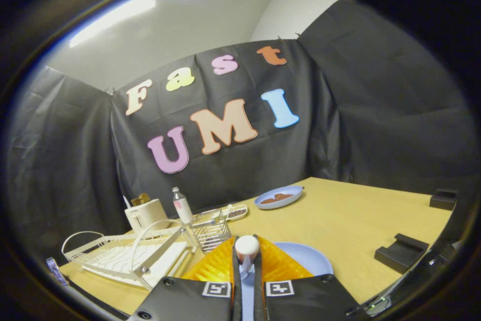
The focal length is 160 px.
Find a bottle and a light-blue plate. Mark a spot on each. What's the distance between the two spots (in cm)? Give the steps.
Bottle: at (181, 205), depth ≈ 64.9 cm
Light-blue plate: at (265, 206), depth ≈ 56.5 cm
Offset across the image ≈ 35.1 cm
Depth offset = 64.9 − 56.5 = 8.4 cm
Distance = √(offset across the image² + depth offset²) = √(35.1² + 8.4²) = 36.1 cm
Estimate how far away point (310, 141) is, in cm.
92.3
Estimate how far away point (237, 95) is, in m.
0.959
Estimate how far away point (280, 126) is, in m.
0.952
